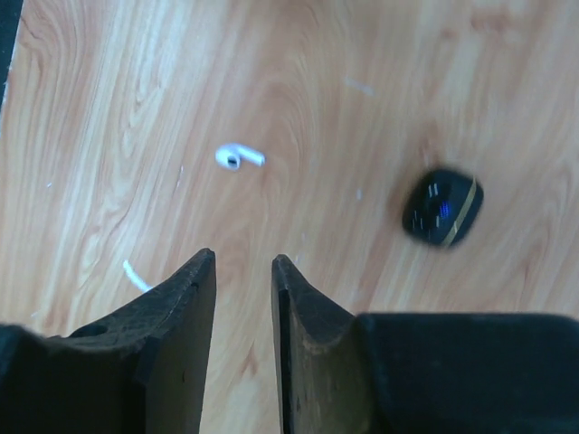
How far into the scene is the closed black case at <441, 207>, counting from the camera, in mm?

256 mm.

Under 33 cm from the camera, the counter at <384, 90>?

Yes.

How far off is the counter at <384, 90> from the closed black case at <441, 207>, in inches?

3.3 in.

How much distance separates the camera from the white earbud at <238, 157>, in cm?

25.3 cm.

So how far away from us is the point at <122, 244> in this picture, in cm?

25.3 cm.

